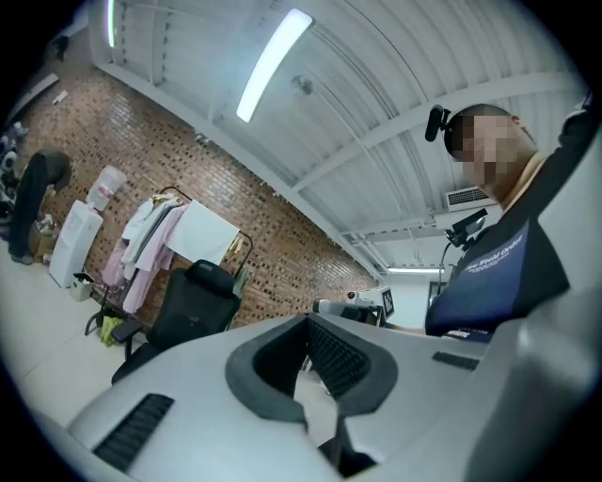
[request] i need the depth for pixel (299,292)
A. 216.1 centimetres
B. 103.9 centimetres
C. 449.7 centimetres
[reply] A
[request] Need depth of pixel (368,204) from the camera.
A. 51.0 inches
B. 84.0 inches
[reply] B
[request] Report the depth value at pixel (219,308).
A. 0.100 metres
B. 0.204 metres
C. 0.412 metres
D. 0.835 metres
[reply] D
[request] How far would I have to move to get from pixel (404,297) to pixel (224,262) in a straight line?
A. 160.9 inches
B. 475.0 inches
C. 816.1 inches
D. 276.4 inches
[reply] A
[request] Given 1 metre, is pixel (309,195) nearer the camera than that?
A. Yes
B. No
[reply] B
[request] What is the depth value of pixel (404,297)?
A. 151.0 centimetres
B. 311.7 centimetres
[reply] B
